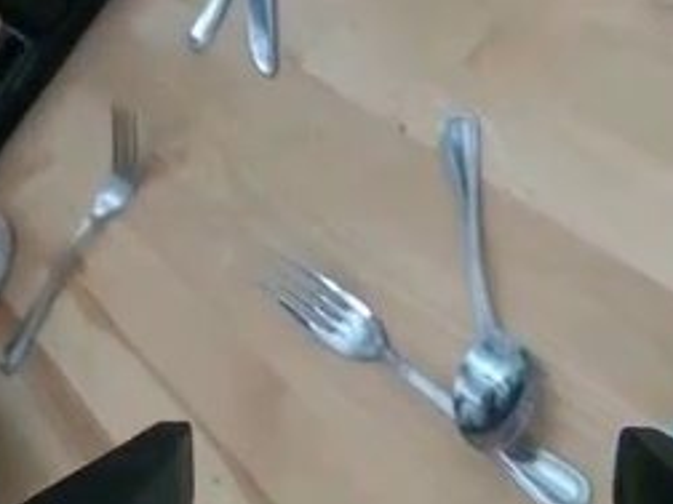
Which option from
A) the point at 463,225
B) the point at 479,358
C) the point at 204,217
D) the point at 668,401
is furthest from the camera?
the point at 204,217

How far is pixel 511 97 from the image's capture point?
434 millimetres

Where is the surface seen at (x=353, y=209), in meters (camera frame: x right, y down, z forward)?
(0.009, -0.022, 0.459)

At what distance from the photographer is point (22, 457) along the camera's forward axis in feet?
1.70

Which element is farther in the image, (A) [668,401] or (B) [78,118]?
(B) [78,118]

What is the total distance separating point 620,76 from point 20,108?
441 mm

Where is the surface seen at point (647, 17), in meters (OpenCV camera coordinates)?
(0.146, -0.109, 0.412)

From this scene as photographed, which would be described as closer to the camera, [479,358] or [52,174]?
[479,358]

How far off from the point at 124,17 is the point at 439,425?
1.321 feet

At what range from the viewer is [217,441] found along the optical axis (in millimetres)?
448

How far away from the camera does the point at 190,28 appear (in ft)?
1.93

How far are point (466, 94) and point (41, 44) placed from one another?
0.35m

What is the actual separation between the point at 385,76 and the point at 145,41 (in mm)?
211

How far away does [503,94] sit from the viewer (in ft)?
1.43

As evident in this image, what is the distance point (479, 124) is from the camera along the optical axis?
43.8cm

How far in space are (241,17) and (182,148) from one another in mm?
94

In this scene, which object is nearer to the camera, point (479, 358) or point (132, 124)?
point (479, 358)

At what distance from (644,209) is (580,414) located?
94 mm

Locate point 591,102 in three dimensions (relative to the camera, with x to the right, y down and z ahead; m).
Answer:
(0.119, -0.070, 0.410)

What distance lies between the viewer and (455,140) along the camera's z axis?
44.1cm

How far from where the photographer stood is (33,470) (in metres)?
0.51

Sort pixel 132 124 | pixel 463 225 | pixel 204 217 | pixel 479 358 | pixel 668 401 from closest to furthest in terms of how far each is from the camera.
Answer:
1. pixel 668 401
2. pixel 479 358
3. pixel 463 225
4. pixel 204 217
5. pixel 132 124

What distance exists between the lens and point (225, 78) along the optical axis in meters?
0.55
